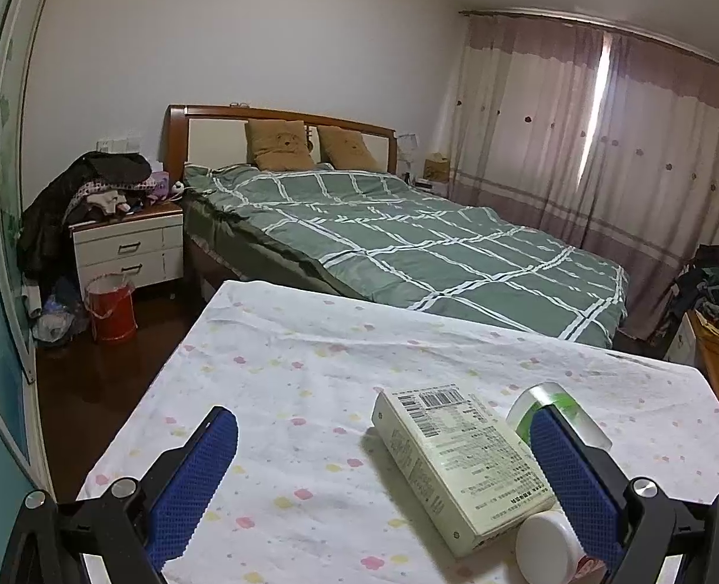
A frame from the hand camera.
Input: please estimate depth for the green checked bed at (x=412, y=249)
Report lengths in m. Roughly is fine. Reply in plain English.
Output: I'd estimate 1.3 metres.
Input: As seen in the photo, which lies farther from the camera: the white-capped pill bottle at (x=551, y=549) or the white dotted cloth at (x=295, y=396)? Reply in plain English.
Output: The more distant is the white dotted cloth.
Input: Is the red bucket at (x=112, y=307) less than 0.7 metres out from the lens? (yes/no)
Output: no
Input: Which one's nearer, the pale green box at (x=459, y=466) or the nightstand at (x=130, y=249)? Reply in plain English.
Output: Closer: the pale green box
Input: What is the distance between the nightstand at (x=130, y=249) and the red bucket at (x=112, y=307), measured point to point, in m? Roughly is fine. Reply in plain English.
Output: Just about 0.3 metres.
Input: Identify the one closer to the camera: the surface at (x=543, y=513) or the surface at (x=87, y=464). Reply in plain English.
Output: The surface at (x=543, y=513) is closer to the camera.
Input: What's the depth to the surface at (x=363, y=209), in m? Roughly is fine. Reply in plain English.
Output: Depth: 1.8 metres.
